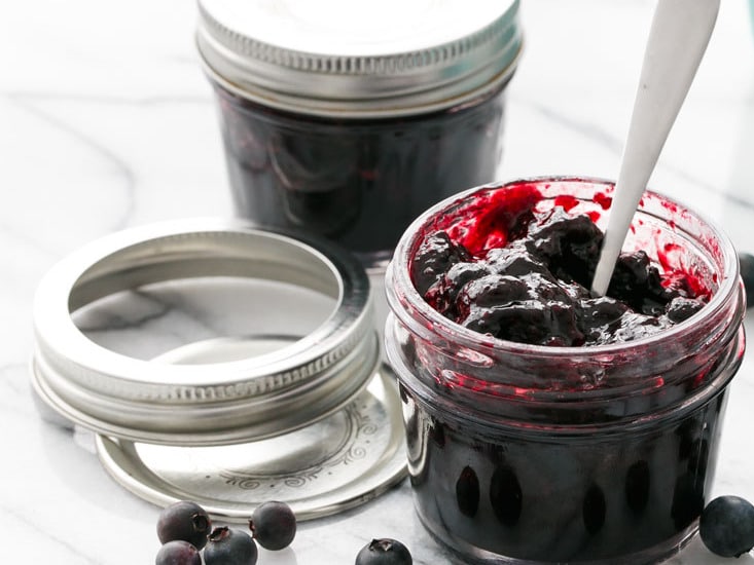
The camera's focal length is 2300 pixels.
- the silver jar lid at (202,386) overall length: 72 mm
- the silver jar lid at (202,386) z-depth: 478 mm
